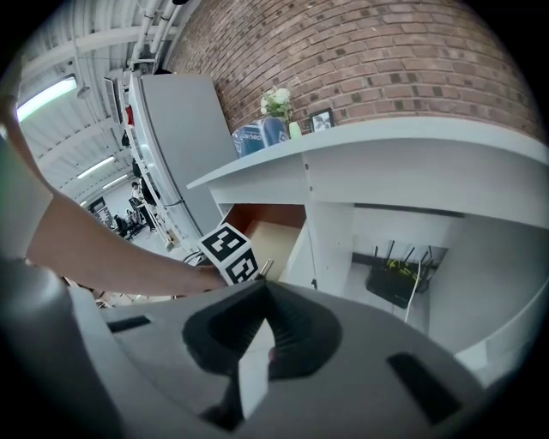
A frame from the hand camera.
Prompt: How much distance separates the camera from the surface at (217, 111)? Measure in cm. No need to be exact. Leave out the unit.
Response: 70

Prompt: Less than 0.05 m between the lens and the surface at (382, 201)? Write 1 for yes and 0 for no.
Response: 0

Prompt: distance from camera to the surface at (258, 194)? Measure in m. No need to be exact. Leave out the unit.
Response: 0.25

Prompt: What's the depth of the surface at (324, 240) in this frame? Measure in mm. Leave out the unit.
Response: 247

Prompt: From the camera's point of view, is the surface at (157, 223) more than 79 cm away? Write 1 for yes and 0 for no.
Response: 1

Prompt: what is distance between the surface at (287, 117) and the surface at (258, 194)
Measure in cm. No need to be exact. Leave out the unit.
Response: 55

